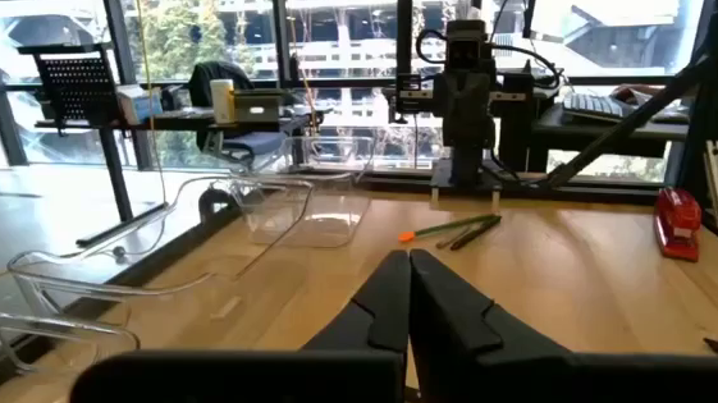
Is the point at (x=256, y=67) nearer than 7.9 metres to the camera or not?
yes

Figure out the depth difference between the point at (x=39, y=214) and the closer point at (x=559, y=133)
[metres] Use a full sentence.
Along the optical axis, the point at (x=39, y=214) is offset behind the point at (x=559, y=133) by 2.23 metres.

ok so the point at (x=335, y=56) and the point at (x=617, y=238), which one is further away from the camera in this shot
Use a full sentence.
Of the point at (x=335, y=56) and the point at (x=617, y=238), the more remote from the camera is the point at (x=335, y=56).

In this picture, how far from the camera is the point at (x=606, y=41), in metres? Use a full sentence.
From where the picture was taken, the point at (x=606, y=41) is about 2.15 metres away.

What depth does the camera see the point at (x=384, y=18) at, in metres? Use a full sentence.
The point at (x=384, y=18) sits 2.98 metres from the camera.

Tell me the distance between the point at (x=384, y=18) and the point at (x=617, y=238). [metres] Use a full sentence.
In the real scene, the point at (x=384, y=18) and the point at (x=617, y=238) are separated by 2.79 metres, point to point.

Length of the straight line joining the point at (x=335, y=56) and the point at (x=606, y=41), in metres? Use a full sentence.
From the point at (x=335, y=56) to the point at (x=606, y=41) it is 1.82 metres.

